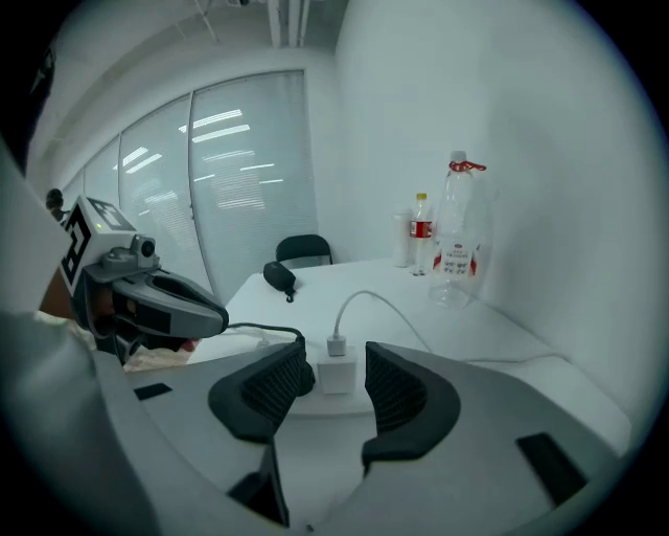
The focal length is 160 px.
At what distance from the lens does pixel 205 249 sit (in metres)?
1.21

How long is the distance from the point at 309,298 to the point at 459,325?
1.072ft

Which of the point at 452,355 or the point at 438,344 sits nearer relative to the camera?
the point at 452,355

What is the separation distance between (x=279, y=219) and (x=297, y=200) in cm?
21.5

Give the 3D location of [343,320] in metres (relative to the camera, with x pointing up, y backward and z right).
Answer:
(-0.106, -0.297, 0.018)

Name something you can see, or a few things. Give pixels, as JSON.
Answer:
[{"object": "white charger", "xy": [337, 375]}]

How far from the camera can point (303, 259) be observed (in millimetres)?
1379

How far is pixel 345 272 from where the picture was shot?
1.718 feet

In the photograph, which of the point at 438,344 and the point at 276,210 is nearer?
the point at 438,344

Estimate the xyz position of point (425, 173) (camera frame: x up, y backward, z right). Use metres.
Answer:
(0.275, -0.390, 0.272)

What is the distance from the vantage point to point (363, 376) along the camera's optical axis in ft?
0.56

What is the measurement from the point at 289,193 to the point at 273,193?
0.424 feet

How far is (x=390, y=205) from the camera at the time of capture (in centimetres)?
62.1

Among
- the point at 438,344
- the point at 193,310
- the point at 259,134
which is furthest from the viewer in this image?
the point at 259,134

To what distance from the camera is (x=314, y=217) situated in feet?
4.25

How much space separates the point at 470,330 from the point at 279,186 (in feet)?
4.59

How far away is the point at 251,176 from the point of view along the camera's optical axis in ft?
3.62

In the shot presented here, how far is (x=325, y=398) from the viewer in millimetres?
148
